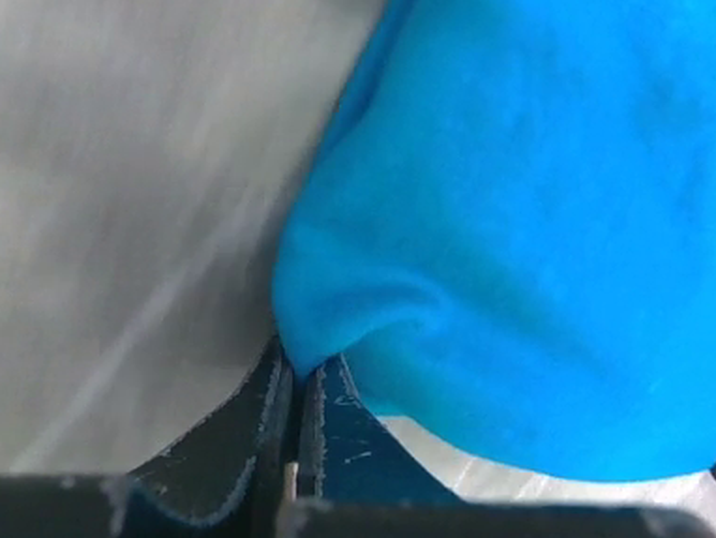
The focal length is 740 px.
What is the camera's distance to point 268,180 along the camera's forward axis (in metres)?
0.14

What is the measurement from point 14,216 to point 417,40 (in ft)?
0.25

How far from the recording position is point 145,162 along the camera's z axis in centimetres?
12.2

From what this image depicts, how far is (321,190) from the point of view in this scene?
0.14m

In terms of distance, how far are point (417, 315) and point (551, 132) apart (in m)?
0.05

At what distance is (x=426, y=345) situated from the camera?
0.16m

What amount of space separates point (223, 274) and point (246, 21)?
4.7cm

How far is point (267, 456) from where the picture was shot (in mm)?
87

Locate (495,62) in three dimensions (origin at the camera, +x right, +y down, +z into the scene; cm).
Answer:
(2.6, -3.9, 13.9)

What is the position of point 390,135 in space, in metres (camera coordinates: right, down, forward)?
(0.006, -0.025, 0.137)

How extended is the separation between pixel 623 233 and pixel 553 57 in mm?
50

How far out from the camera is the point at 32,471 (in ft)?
0.47

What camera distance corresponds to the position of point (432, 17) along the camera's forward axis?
131 millimetres

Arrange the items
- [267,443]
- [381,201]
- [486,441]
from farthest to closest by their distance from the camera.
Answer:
1. [486,441]
2. [381,201]
3. [267,443]

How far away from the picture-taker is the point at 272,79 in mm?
126

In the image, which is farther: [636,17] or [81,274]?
[636,17]

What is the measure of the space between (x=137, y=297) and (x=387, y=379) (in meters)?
0.06

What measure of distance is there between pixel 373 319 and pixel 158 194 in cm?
4.8

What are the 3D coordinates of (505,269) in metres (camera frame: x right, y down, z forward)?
(0.031, 0.000, 0.158)

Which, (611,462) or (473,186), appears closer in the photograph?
(473,186)

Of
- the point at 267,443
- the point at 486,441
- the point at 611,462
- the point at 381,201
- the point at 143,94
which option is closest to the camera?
the point at 267,443

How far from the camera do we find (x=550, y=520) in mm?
33
